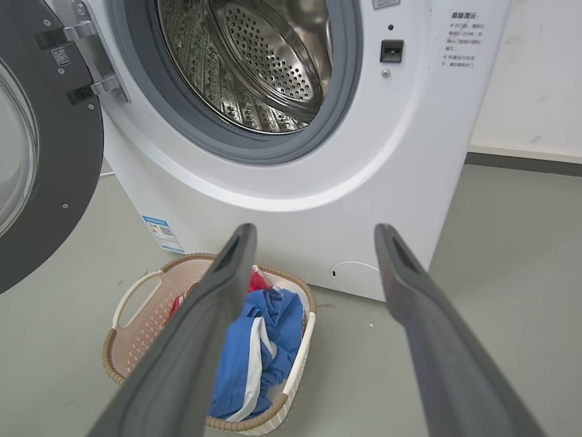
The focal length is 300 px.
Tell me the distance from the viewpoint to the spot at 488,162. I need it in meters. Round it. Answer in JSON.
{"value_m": 0.89}
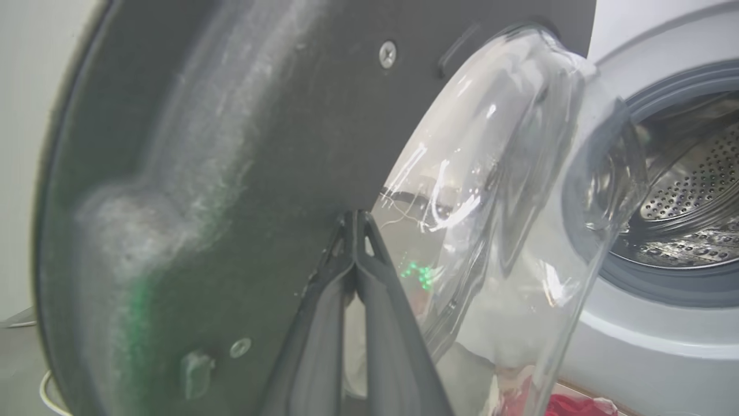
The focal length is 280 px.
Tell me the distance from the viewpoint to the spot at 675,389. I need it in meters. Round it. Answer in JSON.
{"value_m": 0.43}
